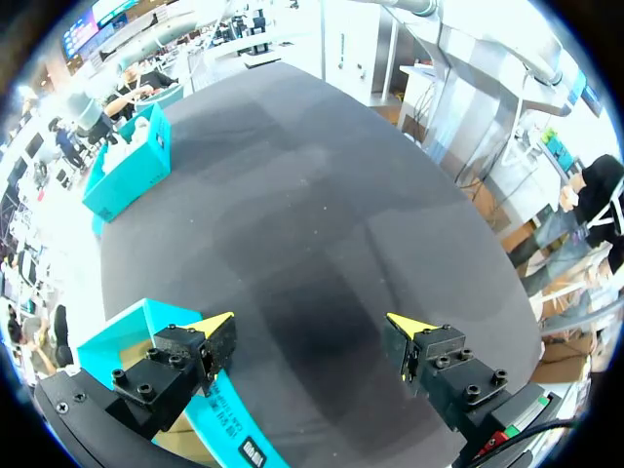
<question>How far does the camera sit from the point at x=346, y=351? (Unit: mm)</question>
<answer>Roughly 291 mm</answer>
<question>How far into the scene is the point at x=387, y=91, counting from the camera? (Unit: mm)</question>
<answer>Roughly 1656 mm</answer>
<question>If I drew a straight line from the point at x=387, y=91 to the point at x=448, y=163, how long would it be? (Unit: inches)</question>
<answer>Roughly 63.0 in</answer>
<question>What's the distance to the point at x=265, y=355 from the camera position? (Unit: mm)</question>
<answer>Roughly 292 mm</answer>
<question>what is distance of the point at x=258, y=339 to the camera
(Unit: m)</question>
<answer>Roughly 0.303 m</answer>
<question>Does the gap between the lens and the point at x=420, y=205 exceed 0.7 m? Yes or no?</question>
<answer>No</answer>
